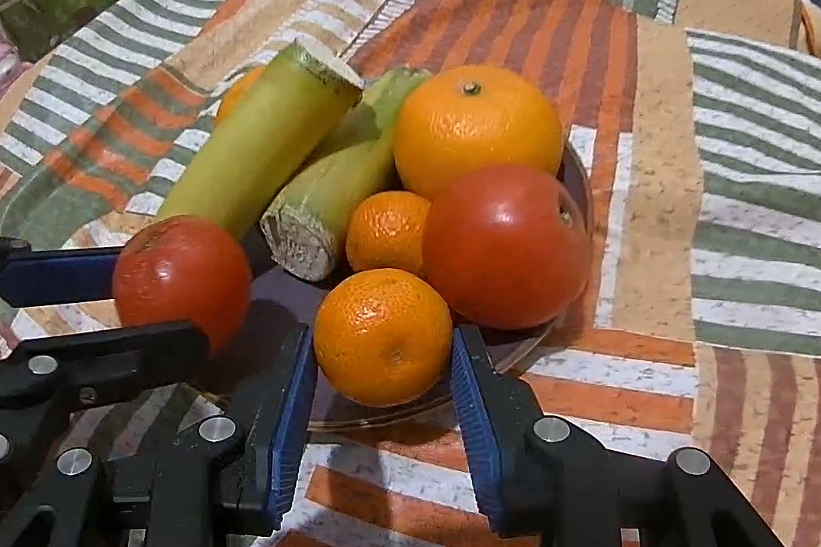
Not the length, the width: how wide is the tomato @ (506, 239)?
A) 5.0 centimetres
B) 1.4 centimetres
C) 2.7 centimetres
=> A) 5.0 centimetres
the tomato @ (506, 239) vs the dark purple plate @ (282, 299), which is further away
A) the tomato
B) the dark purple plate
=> B) the dark purple plate
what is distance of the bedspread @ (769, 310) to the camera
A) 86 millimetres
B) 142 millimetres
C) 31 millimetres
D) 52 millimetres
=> B) 142 millimetres
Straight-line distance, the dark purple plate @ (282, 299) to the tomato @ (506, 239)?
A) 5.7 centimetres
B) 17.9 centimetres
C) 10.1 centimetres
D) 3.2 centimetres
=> C) 10.1 centimetres
